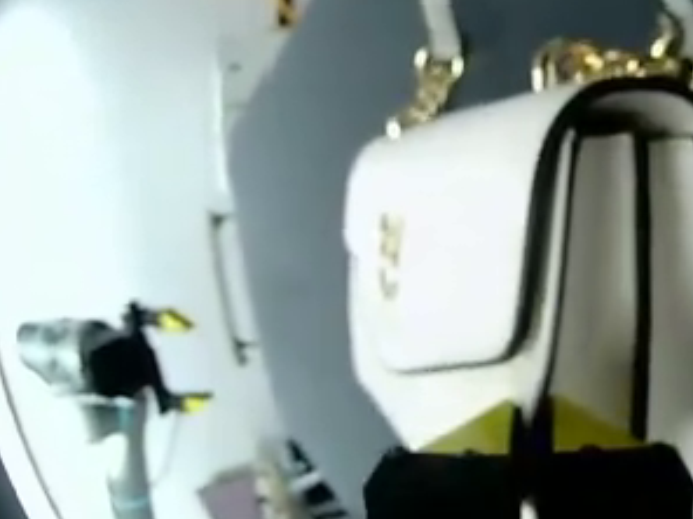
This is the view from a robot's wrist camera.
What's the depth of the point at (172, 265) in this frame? Roughly 288.4 centimeters.
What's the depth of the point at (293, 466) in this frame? Roughly 299.1 centimeters.
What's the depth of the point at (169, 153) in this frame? Roughly 282.6 centimeters.
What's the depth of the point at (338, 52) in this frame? Roughly 40.7 centimeters.
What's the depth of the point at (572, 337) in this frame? Roughly 11.6 centimeters.
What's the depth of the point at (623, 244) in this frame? Roughly 11.4 centimeters.
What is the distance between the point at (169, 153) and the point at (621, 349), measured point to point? About 301.6 centimeters.
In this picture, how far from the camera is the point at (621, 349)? It's about 11.3 centimeters away.
